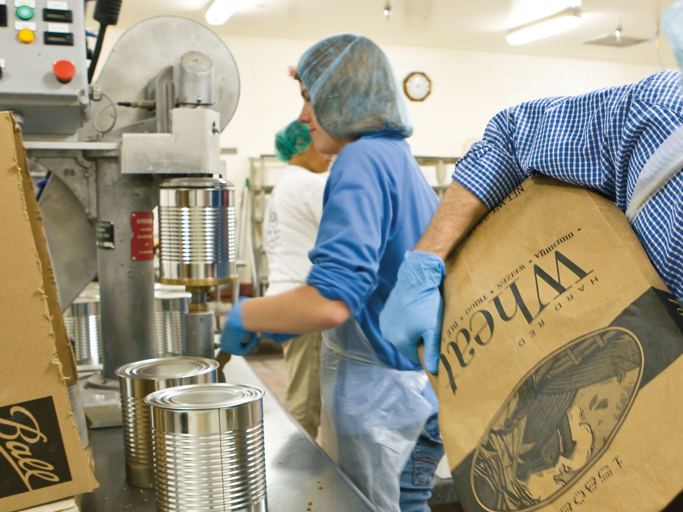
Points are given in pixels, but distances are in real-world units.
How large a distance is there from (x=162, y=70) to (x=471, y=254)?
35.2 inches

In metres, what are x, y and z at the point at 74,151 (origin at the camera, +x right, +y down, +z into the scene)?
(-0.50, -0.19, 1.57)

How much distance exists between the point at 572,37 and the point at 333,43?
22.4 ft

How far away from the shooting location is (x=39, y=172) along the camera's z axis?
2333mm

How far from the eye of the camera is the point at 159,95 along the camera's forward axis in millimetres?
1573

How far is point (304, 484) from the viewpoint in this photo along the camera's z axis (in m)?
1.33

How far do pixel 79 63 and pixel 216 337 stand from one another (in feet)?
2.70

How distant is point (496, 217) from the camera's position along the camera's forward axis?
1.01m

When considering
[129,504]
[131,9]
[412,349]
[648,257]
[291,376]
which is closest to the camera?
[648,257]

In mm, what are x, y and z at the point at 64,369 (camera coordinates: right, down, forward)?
(-388, 163, 1150)

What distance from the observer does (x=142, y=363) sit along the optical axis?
1388 mm

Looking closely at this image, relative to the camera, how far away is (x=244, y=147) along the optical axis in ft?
26.4

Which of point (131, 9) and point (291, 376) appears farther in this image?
point (131, 9)

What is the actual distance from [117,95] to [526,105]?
920mm

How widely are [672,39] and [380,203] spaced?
88cm

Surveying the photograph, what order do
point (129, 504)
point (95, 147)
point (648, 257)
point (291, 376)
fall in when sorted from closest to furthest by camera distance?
point (648, 257) → point (129, 504) → point (95, 147) → point (291, 376)

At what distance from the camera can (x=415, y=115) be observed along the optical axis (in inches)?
337

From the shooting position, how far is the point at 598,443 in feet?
2.12

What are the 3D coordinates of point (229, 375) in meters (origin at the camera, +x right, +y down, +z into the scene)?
(-0.30, 0.33, 2.16)

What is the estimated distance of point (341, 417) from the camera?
5.66ft

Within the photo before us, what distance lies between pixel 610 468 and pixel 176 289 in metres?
2.33

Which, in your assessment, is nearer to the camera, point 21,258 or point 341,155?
point 21,258

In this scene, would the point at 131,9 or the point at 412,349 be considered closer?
the point at 412,349
